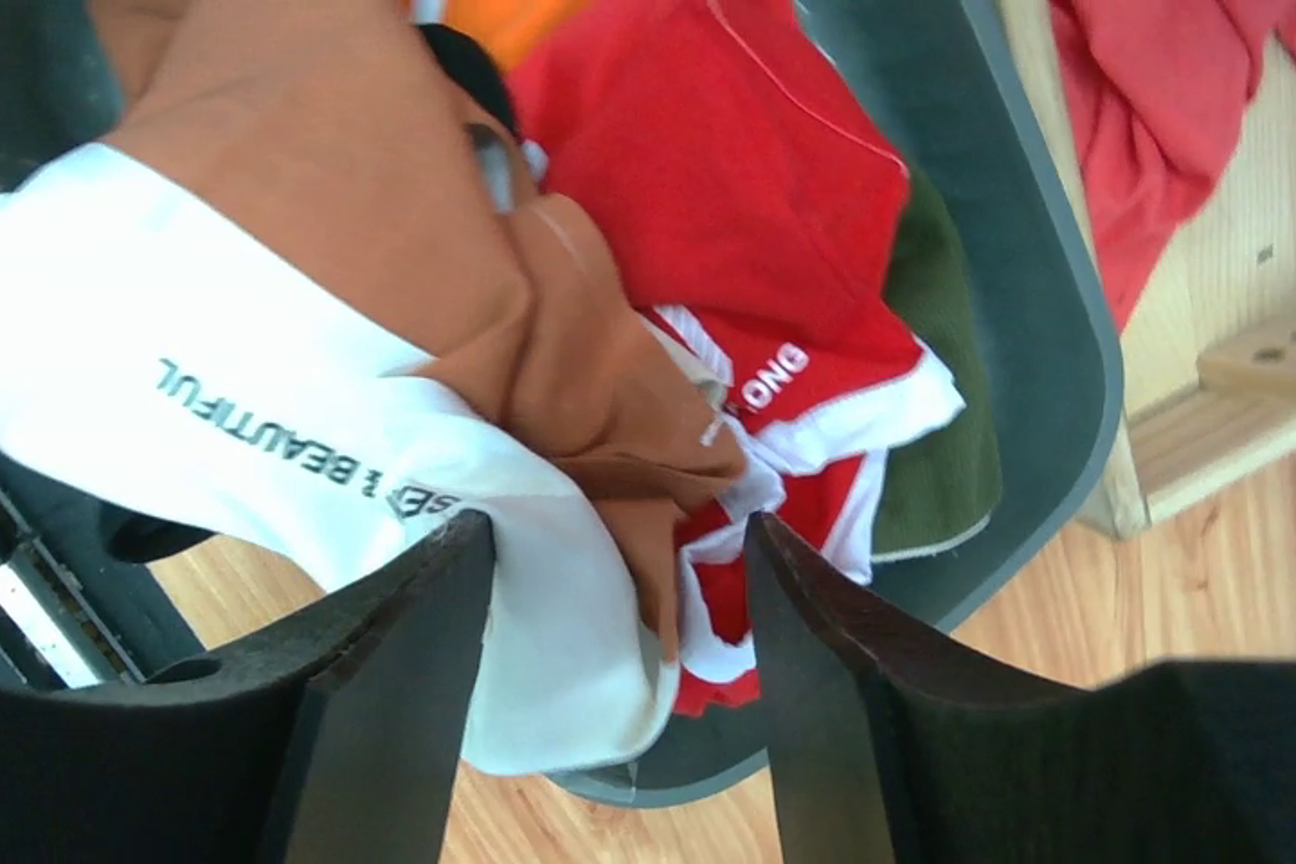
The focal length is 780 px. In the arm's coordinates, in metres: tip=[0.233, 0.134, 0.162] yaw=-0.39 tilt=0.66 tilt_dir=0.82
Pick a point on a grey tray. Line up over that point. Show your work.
Grey tray: pixel (2, 80)
Spot straight below the gripper: (579, 463)
Offset right in the image ≈ -0.133 m
Offset up in the image ≈ 0.091 m
Image right, in the arm's axes = (cos(yaw), sin(yaw)) = (cos(-0.39), sin(-0.39)) = (0.925, -0.380)
Image up, in the arm's axes = (-sin(yaw), cos(yaw)) = (0.380, 0.925)
Move = offset right · image right + offset up · image up = -0.133 · (0.925, -0.380) + 0.091 · (0.380, 0.925) = (-0.088, 0.135) m
Goal = tip + move = (0.233, 0.134) + (-0.088, 0.135) = (0.145, 0.269) m
Distance to move = √((-0.088)² + 0.135²) = 0.161 m
Lined up to begin with (within 0.02 m)? 0.161 ≥ 0.02, so no
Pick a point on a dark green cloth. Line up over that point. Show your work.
Dark green cloth: pixel (940, 495)
Spot straight below the gripper: (579, 463)
Offset right in the image ≈ 0.133 m
Offset up in the image ≈ -0.033 m
Image right, in the arm's axes = (cos(yaw), sin(yaw)) = (cos(-0.39), sin(-0.39)) = (0.925, -0.380)
Image up, in the arm's axes = (-sin(yaw), cos(yaw)) = (0.380, 0.925)
Move = offset right · image right + offset up · image up = 0.133 · (0.925, -0.380) + (-0.033) · (0.380, 0.925) = (0.110, -0.081) m
Goal = tip + move = (0.233, 0.134) + (0.110, -0.081) = (0.343, 0.053) m
Distance to move = √(0.110² + (-0.081)²) = 0.137 m
Lined up to begin with (within 0.02 m)? 0.137 ≥ 0.02, so no
